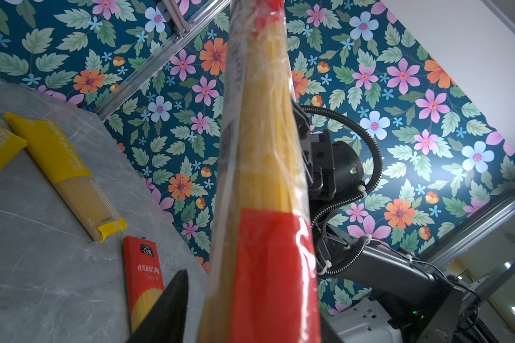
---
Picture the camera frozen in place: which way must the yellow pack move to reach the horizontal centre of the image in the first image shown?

right

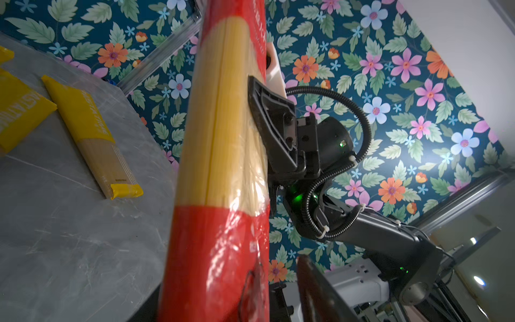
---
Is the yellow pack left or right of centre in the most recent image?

left

